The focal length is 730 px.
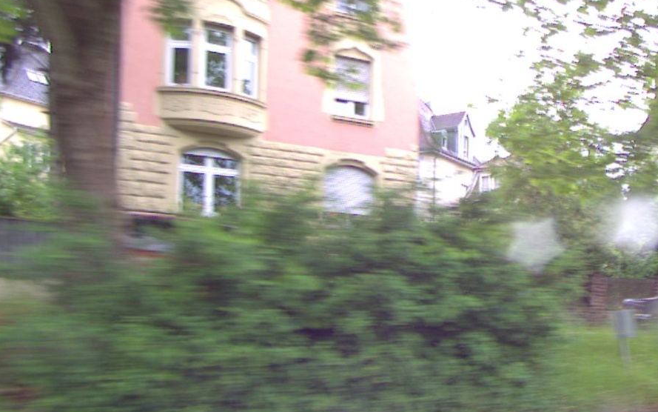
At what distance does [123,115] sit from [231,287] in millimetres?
15058

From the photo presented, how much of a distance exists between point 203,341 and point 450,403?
10.1 feet

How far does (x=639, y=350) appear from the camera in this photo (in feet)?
36.0

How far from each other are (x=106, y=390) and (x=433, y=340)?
3840mm

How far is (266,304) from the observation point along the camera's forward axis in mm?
7198

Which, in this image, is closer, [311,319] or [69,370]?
[69,370]

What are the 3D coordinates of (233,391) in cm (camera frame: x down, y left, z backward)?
(171, 91, -696)

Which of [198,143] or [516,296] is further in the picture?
[198,143]

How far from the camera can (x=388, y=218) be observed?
787 centimetres

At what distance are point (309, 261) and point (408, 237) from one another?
53.4 inches

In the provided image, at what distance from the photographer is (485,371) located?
833 cm

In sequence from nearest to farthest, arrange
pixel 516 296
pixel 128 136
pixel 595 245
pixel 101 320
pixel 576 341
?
1. pixel 101 320
2. pixel 516 296
3. pixel 576 341
4. pixel 128 136
5. pixel 595 245

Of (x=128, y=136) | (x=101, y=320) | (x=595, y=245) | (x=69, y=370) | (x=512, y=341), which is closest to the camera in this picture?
(x=69, y=370)

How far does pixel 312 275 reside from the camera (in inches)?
299

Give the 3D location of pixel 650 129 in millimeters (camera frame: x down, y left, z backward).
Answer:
(-1146, -4967, -11043)

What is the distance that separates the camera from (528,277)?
8991 mm

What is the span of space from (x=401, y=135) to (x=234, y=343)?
18214 millimetres

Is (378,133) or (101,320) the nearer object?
(101,320)

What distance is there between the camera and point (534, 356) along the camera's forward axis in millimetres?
8816

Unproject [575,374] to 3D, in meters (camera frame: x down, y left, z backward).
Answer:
(2.14, -3.29, -9.31)

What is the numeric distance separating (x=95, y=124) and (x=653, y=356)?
336 inches

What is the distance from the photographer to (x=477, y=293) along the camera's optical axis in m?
8.56

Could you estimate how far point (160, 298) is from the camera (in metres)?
7.16
